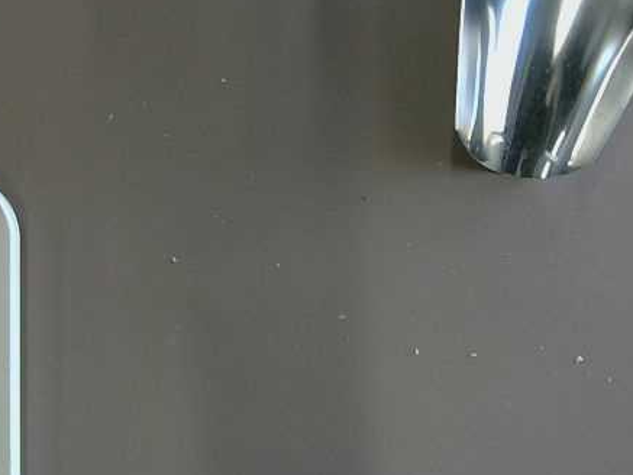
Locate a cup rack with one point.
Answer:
Not in view.
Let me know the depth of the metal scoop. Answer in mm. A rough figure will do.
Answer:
308 millimetres.
